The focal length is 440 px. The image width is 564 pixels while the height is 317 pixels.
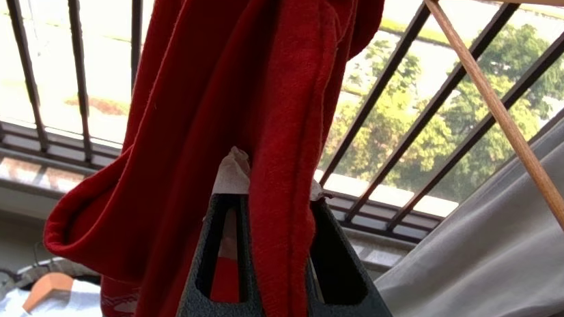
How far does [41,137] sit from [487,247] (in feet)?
3.703

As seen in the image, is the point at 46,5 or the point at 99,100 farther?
the point at 99,100

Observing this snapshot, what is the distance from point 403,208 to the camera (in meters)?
1.311

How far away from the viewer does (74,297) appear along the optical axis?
0.945m

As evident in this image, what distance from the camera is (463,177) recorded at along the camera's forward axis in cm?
121.9

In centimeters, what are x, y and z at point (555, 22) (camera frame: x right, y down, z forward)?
(47.8, -23.9, 85.8)

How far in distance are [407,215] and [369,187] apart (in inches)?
6.85

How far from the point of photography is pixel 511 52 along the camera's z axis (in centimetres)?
89.4

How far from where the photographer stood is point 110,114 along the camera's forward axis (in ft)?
3.713

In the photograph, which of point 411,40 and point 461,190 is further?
point 461,190

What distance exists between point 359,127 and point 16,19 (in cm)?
82.2

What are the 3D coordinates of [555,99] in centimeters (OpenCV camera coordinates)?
(53.8, -11.6, 95.8)

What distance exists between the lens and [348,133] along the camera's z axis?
1.109 metres

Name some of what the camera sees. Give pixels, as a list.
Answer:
- red garment (259, 73)

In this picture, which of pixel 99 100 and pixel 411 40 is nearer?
pixel 411 40

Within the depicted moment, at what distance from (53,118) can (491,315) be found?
1112 millimetres

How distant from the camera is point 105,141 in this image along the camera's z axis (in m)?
1.205

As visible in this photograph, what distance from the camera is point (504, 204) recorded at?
0.579m
